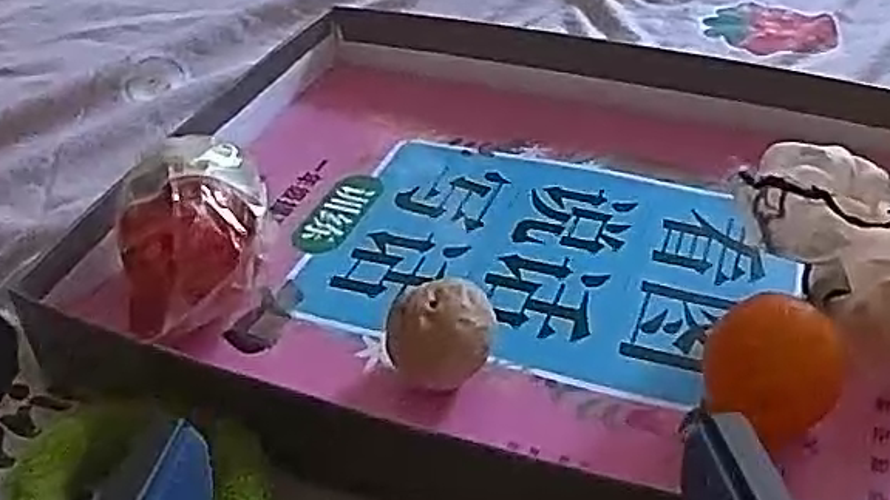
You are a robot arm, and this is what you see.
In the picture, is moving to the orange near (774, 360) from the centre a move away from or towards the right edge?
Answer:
towards
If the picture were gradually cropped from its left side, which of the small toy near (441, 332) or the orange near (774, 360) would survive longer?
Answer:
the orange
